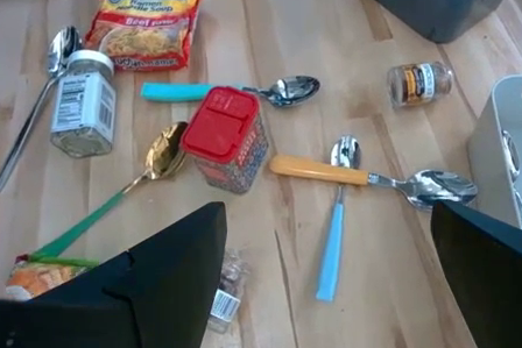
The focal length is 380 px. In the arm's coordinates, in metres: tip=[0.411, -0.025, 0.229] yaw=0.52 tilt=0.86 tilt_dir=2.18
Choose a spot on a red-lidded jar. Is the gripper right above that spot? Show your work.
Red-lidded jar: at (225, 142)
Going straight down, the gripper lands at: (341, 313)
Gap right in the picture ≈ -0.087 m
Gap up in the picture ≈ 0.116 m
Picture right, in the arm's axes = (cos(yaw), sin(yaw)) = (cos(0.52), sin(0.52)) = (0.868, 0.497)
Picture up, in the arm's axes = (-sin(yaw), cos(yaw)) = (-0.497, 0.868)
Move = gap right × picture right + gap up × picture up = -0.087 × (0.868, 0.497) + 0.116 × (-0.497, 0.868) = (-0.133, 0.057) m
Goal = tip + move = (0.411, -0.025) + (-0.133, 0.057) = (0.278, 0.032) m
Distance to move = √((-0.133)² + 0.057²) = 0.145 m
Lined up (within 0.02 m)? 0.145 ≥ 0.02, so no
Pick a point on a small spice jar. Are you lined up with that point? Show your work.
Small spice jar: at (418, 82)
Going straight down, the gripper lands at: (341, 313)
Gap right in the picture ≈ 0.084 m
Gap up in the picture ≈ 0.204 m
Picture right, in the arm's axes = (cos(yaw), sin(yaw)) = (cos(0.52), sin(0.52)) = (0.868, 0.497)
Picture up, in the arm's axes = (-sin(yaw), cos(yaw)) = (-0.497, 0.868)
Move = gap right × picture right + gap up × picture up = 0.084 × (0.868, 0.497) + 0.204 × (-0.497, 0.868) = (-0.028, 0.219) m
Goal = tip + move = (0.411, -0.025) + (-0.028, 0.219) = (0.383, 0.194) m
Distance to move = √((-0.028)² + 0.219²) = 0.221 m
Lined up (within 0.02 m)? 0.221 ≥ 0.02, so no
